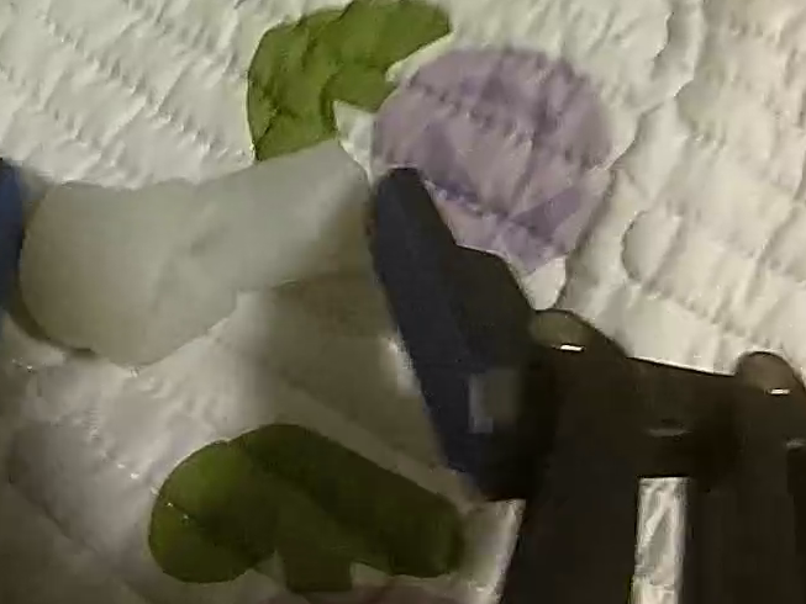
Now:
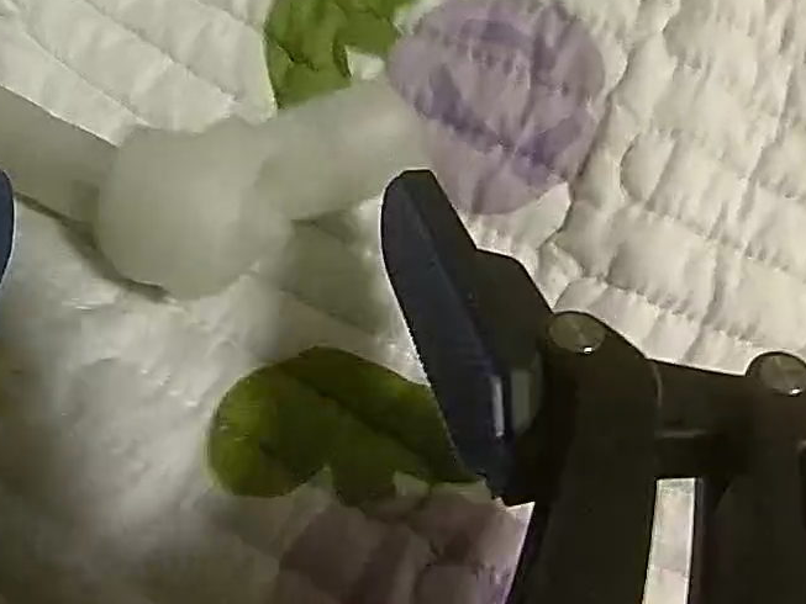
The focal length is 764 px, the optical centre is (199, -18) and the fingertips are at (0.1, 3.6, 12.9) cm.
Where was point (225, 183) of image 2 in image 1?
[186, 244]
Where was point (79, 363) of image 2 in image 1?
[19, 423]
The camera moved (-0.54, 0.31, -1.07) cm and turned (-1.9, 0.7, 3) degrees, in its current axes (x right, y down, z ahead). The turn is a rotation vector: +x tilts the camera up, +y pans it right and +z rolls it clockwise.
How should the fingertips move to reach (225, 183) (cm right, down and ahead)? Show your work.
Same point in image 1: (186, 244)
Lens distortion: too large to triangulate
Depth ~ 11.9 cm
Right of the camera = (x - centre x) * depth / focal length = (225 - 199) * 11.9 / 764 = 0.4 cm
Down from the camera = (y - centre y) * depth / focal length = (183 - (-18)) * 11.9 / 764 = 3.1 cm
Offset = (right, down, depth) - fingertips = (0.4, 3.1, 11.9) - (0.1, 3.6, 12.9) = (0.3, -0.5, -1.0) cm
Is that point where the fingertips would close? yes
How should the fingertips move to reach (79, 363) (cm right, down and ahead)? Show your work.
Same point in image 1: (19, 423)
Lens distortion: too large to triangulate
Depth ~ 11.4 cm
Right of the camera ~ -2.0 cm
Down from the camera ~ 6.3 cm
Offset = (right, down, depth) - fingertips = (-2.0, 6.3, 11.4) - (0.1, 3.6, 12.9) = (-2.1, 2.7, -1.5) cm
Is that point where the fingertips would close? no
